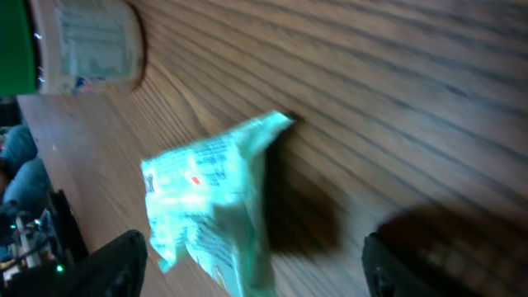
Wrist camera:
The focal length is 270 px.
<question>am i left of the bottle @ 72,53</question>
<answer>no</answer>
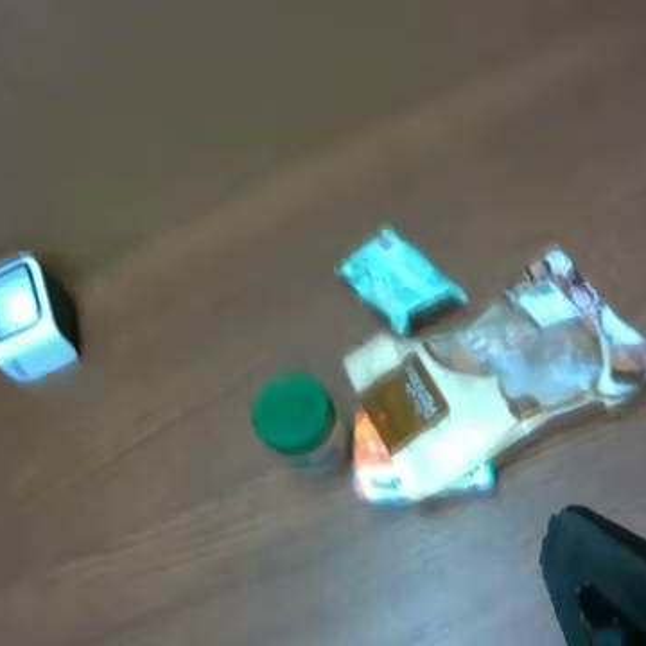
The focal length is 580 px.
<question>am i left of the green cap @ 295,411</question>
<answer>yes</answer>
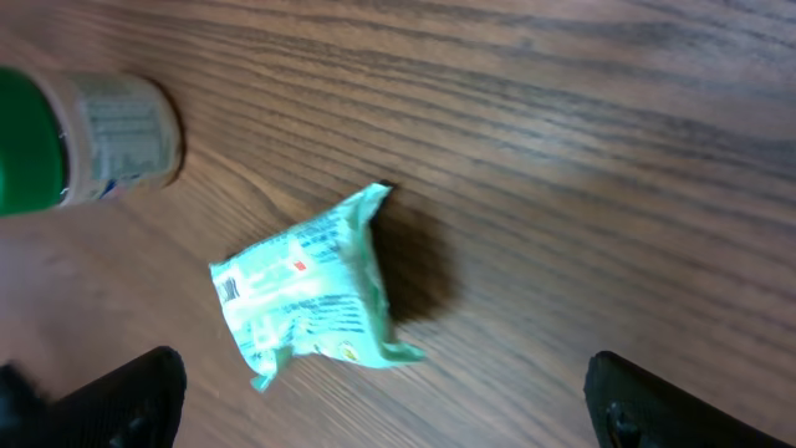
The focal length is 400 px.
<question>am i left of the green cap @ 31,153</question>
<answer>no</answer>
